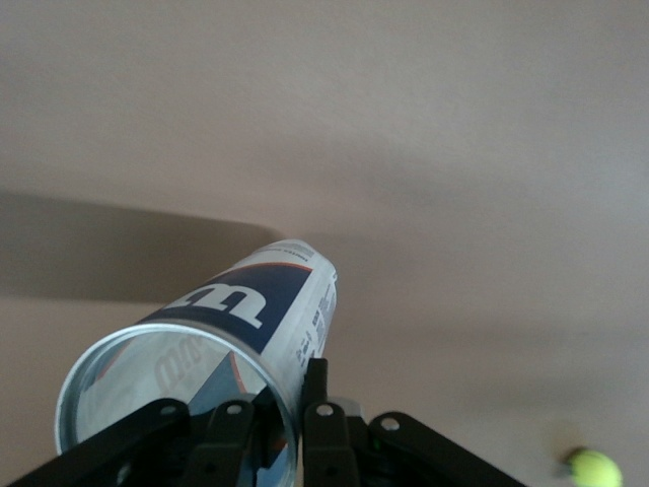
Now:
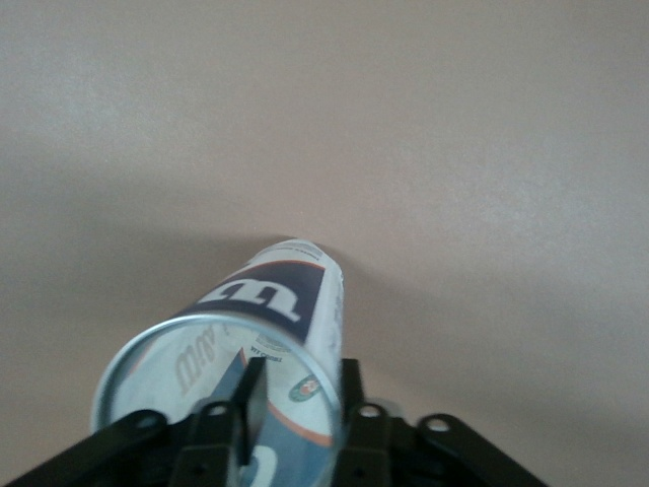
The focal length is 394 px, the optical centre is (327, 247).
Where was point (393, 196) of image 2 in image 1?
[334, 170]
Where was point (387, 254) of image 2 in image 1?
[329, 223]
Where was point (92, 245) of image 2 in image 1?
[9, 250]
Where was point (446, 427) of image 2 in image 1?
on the gripper
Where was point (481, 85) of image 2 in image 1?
[411, 59]
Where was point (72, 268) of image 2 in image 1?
out of view
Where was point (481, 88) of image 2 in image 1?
[411, 62]
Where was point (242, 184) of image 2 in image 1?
[182, 168]
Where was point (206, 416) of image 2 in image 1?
on the gripper
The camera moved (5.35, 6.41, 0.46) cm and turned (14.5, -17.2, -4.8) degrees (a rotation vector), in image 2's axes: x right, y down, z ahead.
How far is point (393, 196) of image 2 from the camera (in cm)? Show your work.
Same point in image 1: (334, 170)
Lens distortion: small
With the camera's turn undone = (334, 170) rotated by (-14.5, 17.2, 4.8) degrees = (459, 276)
Parallax in y = 276 - 196 = 80 px
Pixels from centre = 276 - 247 = 29 px
Depth = (focal length * move down - pixels from centre * move ahead) / parallax = (394 * 6.41 - 29 * 0.46) / 80 = (2525.54 - 13.34) / 80 = 2512.2 / 80 = 31.4 cm
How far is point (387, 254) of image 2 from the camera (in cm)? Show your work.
Same point in image 1: (329, 223)
Lens distortion: small
With the camera's turn undone = (329, 223) rotated by (-14.5, 17.2, 4.8) degrees = (451, 331)
Parallax in y = 331 - 254 = 77 px
Pixels from centre = 331 - 247 = 84 px
Depth = (focal length * move down - pixels from centre * move ahead) / parallax = (394 * 6.41 - 84 * 0.46) / 77 = (2525.54 - 38.64) / 77 = 2486.9 / 77 = 32.3 cm
